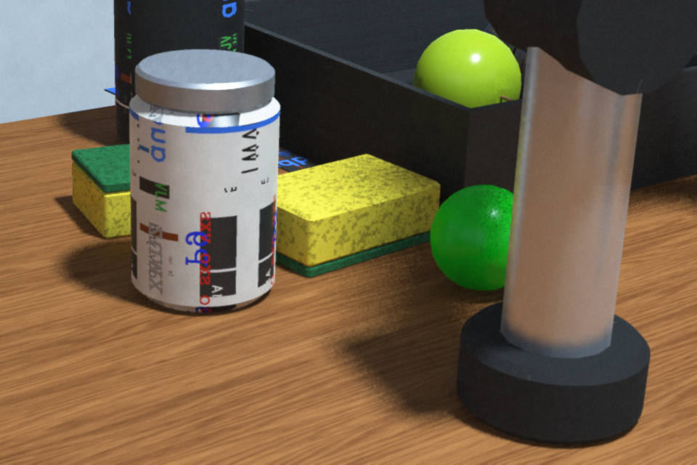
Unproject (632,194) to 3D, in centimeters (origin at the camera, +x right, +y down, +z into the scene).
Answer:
(18.5, -2.5, 91.4)

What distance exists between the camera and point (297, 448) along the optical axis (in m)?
0.596

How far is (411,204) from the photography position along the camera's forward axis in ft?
2.623

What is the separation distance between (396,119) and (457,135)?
0.055m

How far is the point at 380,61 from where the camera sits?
1.141 metres

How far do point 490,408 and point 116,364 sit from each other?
17.8cm

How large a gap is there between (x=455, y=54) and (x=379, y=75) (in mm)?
102

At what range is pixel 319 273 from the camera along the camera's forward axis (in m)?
0.766

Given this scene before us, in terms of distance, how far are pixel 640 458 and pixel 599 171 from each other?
0.126 meters

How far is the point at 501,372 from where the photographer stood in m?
0.604

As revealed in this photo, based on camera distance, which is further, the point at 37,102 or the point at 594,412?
the point at 37,102

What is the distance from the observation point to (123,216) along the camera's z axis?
2.622ft

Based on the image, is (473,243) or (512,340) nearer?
(512,340)

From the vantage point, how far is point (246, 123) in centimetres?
68.2

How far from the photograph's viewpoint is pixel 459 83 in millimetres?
949

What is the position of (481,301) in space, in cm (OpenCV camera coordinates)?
(7.0, 3.7, 74.6)

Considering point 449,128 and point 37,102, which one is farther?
point 37,102
